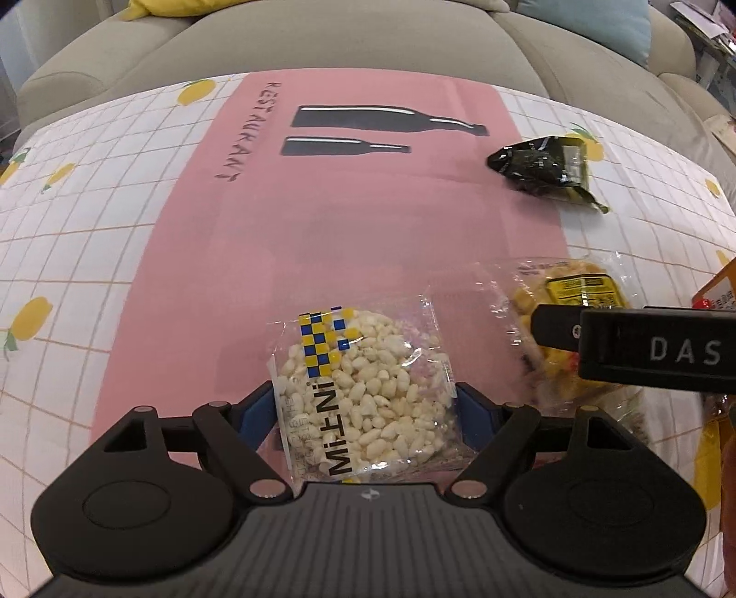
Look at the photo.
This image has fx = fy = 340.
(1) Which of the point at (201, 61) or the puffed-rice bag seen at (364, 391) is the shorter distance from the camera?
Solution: puffed-rice bag seen at (364, 391)
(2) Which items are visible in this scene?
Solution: Snack packets, a printed tablecloth, a sofa, cushions
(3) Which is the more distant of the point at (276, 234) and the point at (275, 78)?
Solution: point at (275, 78)
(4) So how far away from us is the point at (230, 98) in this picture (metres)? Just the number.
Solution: 0.291
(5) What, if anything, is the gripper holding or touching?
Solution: A clear packet of puffed white grains
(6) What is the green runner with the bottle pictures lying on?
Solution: The section with the bottle pictures is pink rather than green, and it appears on a white tablecloth with a grid and lemon pattern.
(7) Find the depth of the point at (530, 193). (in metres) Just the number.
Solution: 0.239
